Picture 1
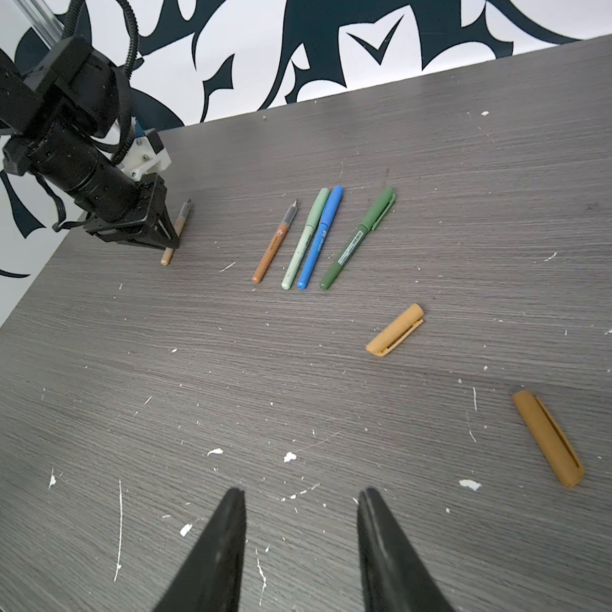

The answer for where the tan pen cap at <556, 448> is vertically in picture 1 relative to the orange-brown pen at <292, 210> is down.
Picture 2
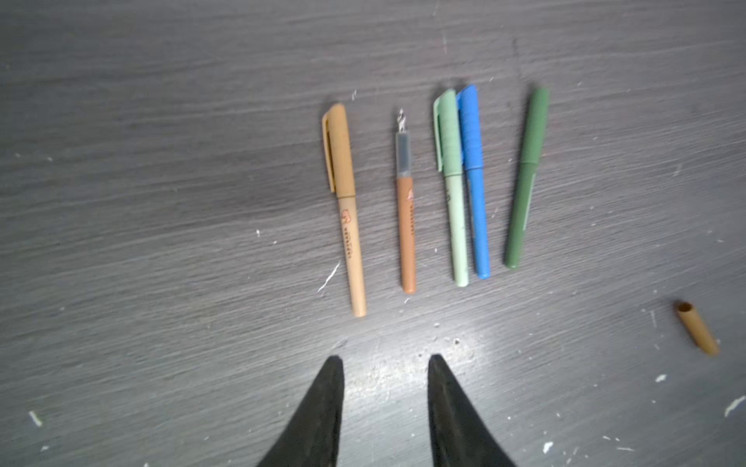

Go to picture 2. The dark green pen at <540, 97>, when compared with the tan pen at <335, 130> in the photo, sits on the right.
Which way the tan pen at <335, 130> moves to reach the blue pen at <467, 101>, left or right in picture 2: right.
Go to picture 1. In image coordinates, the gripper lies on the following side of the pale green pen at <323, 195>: left.
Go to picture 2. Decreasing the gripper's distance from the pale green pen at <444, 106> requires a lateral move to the right.
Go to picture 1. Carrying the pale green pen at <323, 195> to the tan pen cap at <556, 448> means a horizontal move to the right in the frame.
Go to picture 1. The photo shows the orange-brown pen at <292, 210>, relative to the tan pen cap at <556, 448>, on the left.
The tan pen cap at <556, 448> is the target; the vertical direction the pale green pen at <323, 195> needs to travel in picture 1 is down.
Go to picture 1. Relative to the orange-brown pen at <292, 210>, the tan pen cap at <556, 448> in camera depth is closer.
